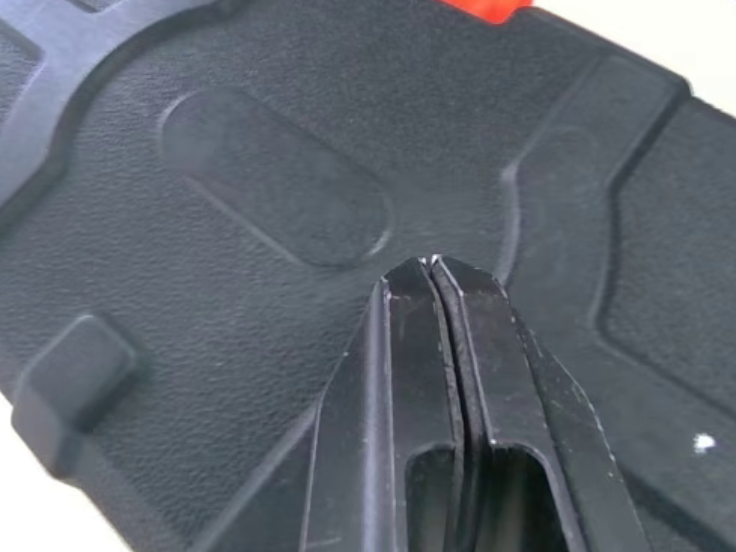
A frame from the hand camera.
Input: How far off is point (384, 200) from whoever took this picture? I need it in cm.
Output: That's 11.5 cm.
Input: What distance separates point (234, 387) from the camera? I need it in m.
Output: Its depth is about 0.104 m.
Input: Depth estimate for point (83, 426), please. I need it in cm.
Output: That's 10.0 cm.
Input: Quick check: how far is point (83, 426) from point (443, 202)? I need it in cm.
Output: ~7.4 cm
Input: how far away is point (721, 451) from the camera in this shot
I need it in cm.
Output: The depth is 9.0 cm.
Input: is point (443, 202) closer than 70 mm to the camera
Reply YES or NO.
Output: NO
